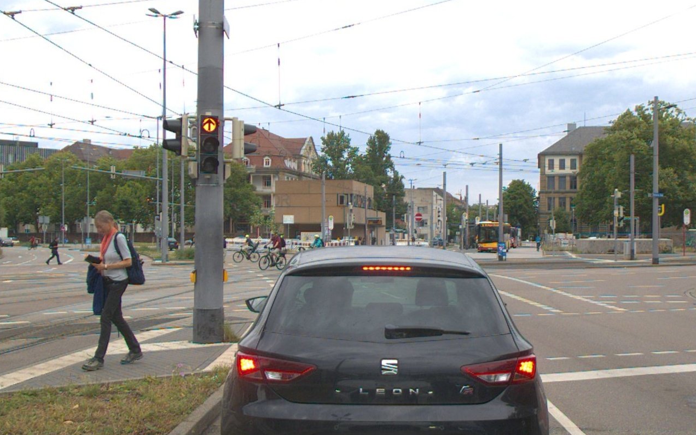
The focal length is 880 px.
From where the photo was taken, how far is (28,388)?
325 inches

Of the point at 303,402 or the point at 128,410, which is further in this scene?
the point at 128,410

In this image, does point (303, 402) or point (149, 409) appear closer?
point (303, 402)

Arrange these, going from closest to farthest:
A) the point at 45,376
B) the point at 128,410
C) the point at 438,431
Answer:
1. the point at 438,431
2. the point at 128,410
3. the point at 45,376

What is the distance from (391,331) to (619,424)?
155 inches

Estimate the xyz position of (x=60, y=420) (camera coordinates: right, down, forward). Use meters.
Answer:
(-2.26, 1.52, 7.03)

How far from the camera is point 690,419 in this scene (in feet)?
24.6

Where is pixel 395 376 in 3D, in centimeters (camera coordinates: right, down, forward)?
(23, 71, 413)

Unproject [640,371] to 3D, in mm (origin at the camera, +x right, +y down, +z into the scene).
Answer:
(3549, 1779, 10534)

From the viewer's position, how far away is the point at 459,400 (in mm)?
4121

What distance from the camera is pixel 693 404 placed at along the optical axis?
831 cm

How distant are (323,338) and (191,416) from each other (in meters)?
2.96

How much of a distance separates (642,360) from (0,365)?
8276mm

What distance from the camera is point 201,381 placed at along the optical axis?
8711mm

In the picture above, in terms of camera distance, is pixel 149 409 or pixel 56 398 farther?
pixel 56 398

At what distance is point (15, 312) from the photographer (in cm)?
2005

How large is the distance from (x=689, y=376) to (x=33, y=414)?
7.12 m

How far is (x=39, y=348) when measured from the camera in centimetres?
1327

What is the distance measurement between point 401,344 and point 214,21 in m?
9.70

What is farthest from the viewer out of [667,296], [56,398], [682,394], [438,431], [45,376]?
[667,296]

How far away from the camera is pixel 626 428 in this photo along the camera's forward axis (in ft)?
23.5

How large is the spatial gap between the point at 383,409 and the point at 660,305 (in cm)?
1980

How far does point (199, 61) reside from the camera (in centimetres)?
1308
